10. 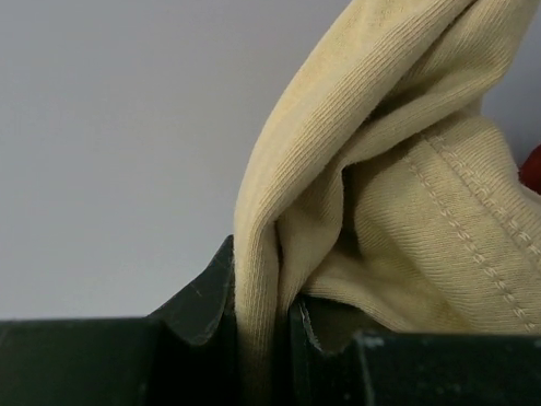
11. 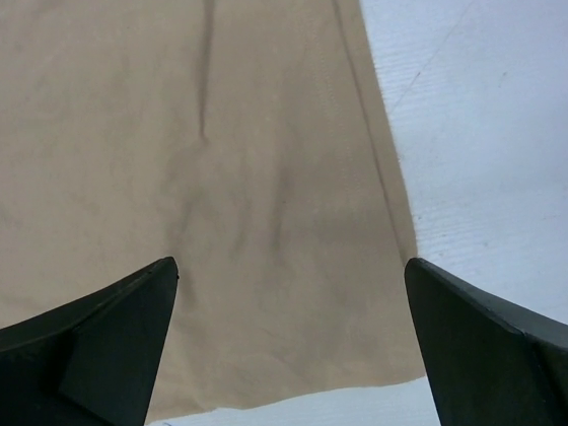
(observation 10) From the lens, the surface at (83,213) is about 11.8 inches away.
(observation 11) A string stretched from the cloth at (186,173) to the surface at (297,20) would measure 4.5 inches.
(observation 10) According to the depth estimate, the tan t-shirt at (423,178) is 3.6 inches from the camera.
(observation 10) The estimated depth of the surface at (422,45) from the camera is 3.2 inches.
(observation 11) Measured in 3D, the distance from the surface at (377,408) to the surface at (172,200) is 7.9 inches.
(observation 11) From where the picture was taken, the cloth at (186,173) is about 10.2 inches away.
